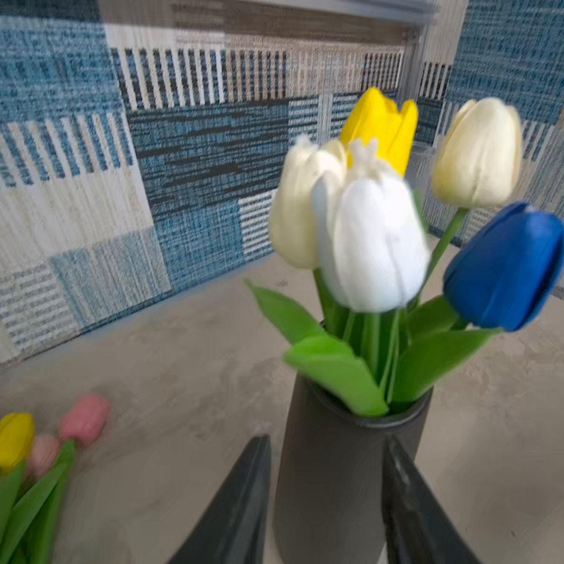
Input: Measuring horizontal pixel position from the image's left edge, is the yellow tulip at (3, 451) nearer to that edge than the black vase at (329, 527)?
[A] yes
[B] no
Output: [A]
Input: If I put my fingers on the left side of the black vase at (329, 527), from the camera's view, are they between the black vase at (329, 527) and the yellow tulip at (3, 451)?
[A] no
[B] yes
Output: [B]
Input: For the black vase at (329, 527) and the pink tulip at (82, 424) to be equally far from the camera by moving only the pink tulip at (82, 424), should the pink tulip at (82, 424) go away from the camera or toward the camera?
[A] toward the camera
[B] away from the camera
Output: [A]
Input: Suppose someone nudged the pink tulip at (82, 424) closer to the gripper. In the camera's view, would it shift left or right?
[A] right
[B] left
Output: [A]
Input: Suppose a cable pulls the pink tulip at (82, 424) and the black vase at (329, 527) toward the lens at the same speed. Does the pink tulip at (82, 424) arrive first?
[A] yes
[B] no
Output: [B]
